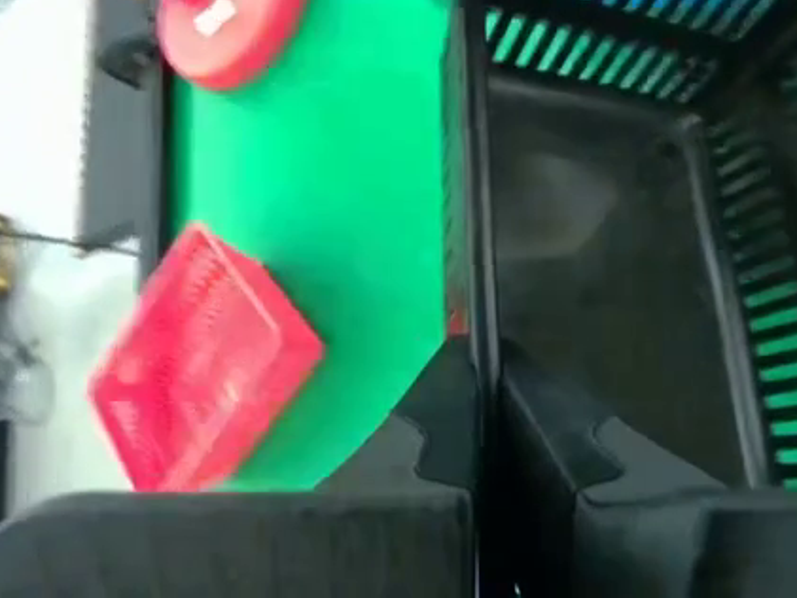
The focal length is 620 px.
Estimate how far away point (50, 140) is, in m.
2.50
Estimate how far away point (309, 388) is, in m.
0.39
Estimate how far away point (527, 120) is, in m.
0.19
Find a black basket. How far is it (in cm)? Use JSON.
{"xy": [691, 226], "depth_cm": 19.3}
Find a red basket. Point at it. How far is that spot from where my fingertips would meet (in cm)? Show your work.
Where the fingertips would meet: at (481, 370), depth ≈ 11.0 cm
Red basket: at (216, 352), depth ≈ 43.6 cm
Forward = object depth − fingertip depth = 43.6 − 11.0 = 32.6 cm
Right of the fingertips ≈ -15.8 cm
Down from the fingertips ≈ 4.5 cm
Distance = √(forward² + right² + down²) = √(32.6² + (-15.8)² + 4.5²) = 36.5 cm
